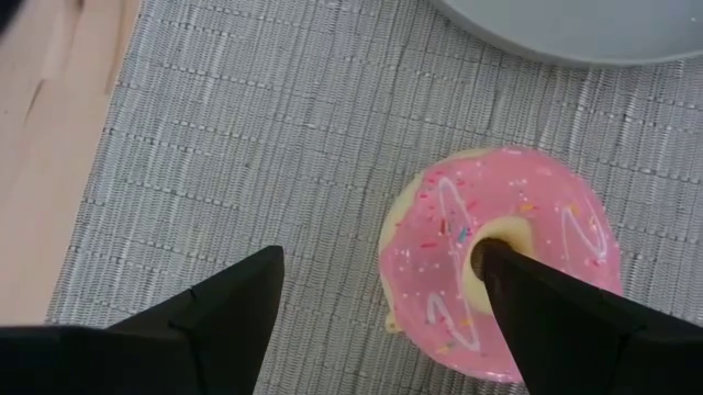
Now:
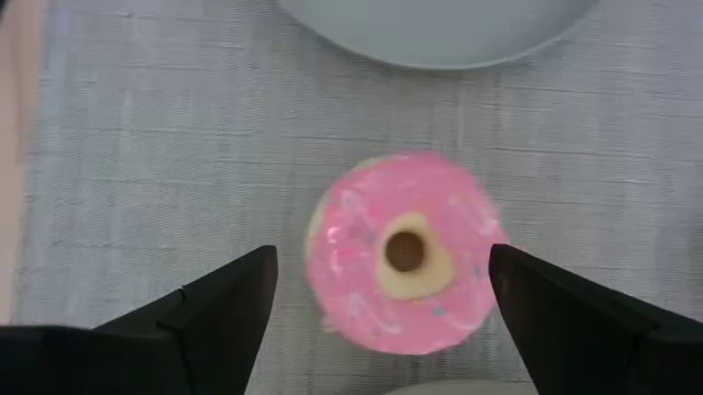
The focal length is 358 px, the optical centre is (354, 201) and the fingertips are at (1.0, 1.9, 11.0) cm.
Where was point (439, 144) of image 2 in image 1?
[547, 148]
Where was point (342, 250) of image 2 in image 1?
[427, 243]
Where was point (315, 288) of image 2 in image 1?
[387, 281]
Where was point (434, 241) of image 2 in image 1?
[536, 255]
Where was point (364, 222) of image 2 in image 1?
[457, 215]
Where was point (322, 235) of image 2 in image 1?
[407, 223]
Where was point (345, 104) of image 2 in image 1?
[448, 88]
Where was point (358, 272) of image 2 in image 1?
[443, 271]
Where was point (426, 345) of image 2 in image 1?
[503, 372]
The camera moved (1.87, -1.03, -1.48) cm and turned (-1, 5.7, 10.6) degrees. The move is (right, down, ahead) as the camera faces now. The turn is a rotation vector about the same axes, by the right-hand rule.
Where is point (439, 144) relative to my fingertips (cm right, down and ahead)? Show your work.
Same point in image 1: (547, 148)
Lens distortion: small
With the camera's turn undone = (547, 148) rotated by (1, -5.7, -10.6) degrees = (491, 114)
Disparity in x = 491 - 439 = 52 px
Pixels from centre = 491 - 354 = 137 px
Depth = (focal length * move right - pixels from centre * move ahead) / disparity = (358 * 1.87 - 137 * (-1.48)) / 52 = (669.46 - (-202.76)) / 52 = 872.22 / 52 = 16.8 cm
Right of the camera = (x - centre x) * depth / focal length = (439 - 354) * 16.8 / 358 = 4.0 cm
Down from the camera = (y - centre y) * depth / focal length = (144 - 201) * 16.8 / 358 = -2.7 cm
Offset = (right, down, depth) - fingertips = (4.0, -2.7, 16.8) - (1.0, 1.9, 11.0) = (3.0, -4.6, 5.8) cm
Between the fingers? no
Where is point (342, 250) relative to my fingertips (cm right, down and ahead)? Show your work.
Same point in image 1: (427, 243)
Lens distortion: small
With the camera's turn undone = (427, 243) rotated by (1, -5.7, -10.6) degrees = (396, 225)
Disparity in x = 396 - 342 = 54 px
Pixels from centre = 396 - 354 = 42 px
Depth = (focal length * move right - pixels from centre * move ahead) / disparity = (358 * 1.87 - 42 * (-1.48)) / 54 = (669.46 - (-62.16)) / 54 = 731.62 / 54 = 13.5 cm
Right of the camera = (x - centre x) * depth / focal length = (342 - 354) * 13.5 / 358 = -0.5 cm
Down from the camera = (y - centre y) * depth / focal length = (250 - 201) * 13.5 / 358 = 1.8 cm
Offset = (right, down, depth) - fingertips = (-0.5, 1.8, 13.5) - (1.0, 1.9, 11.0) = (-1.5, -0.1, 2.5) cm
Between the fingers? no
